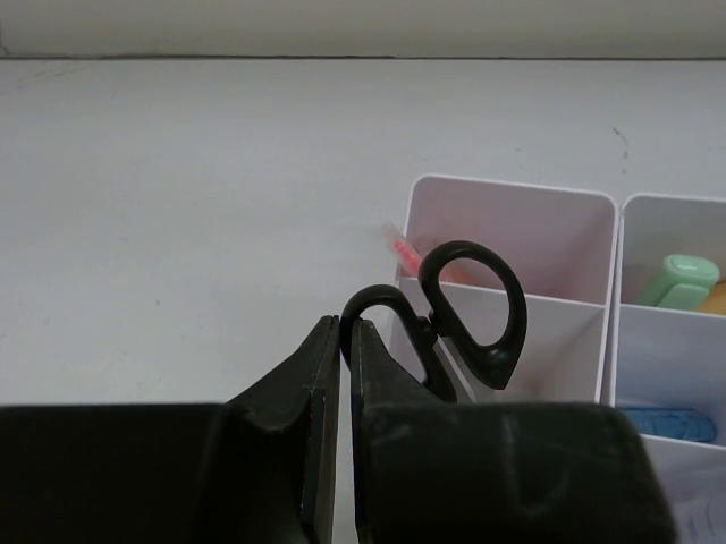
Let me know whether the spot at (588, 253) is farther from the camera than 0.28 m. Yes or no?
No.

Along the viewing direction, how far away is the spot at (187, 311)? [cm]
34 cm.

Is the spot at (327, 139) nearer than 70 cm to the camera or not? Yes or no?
Yes.

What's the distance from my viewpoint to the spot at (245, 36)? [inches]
21 in.

